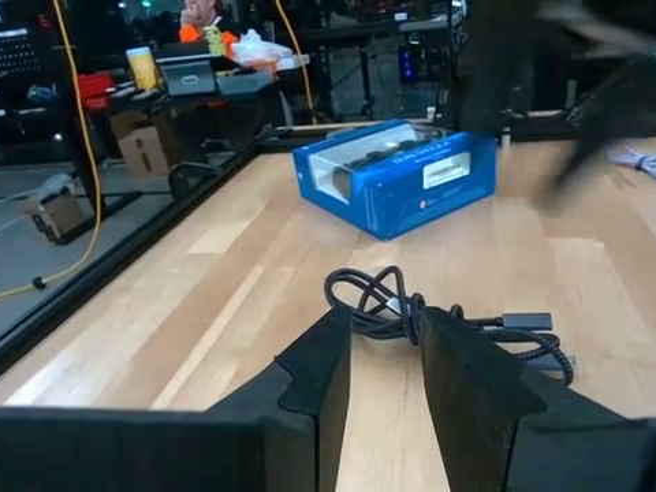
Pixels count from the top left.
Prompt: How far is the fingertip position from the blue box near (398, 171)? Give it in millimetres.
Response: 357 mm.

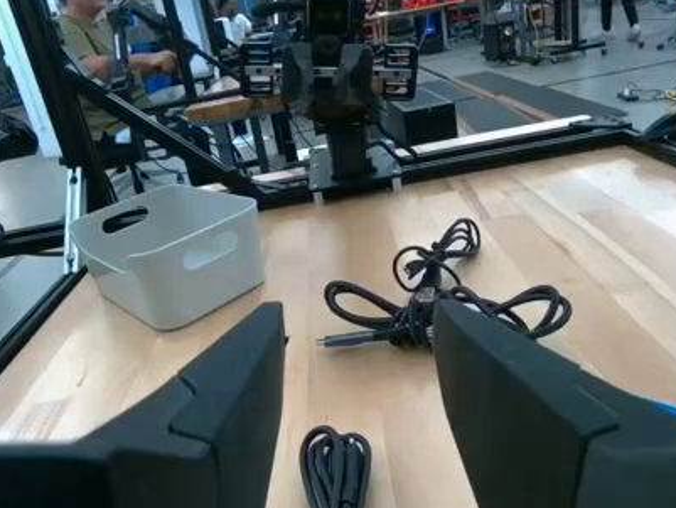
Prompt: How far is the fingertip position from the white container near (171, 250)? Give it in millimetres.
Response: 385 mm.

